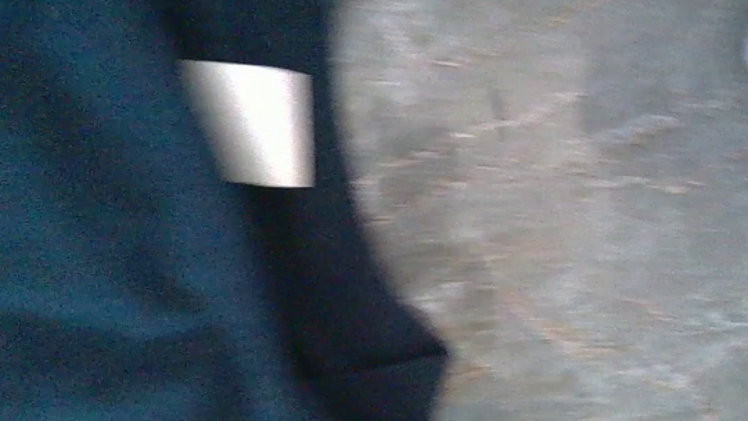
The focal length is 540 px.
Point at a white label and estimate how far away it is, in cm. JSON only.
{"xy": [248, 121], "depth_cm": 12.4}
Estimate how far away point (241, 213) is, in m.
0.127
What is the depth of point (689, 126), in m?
0.131
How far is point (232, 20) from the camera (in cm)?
12.0
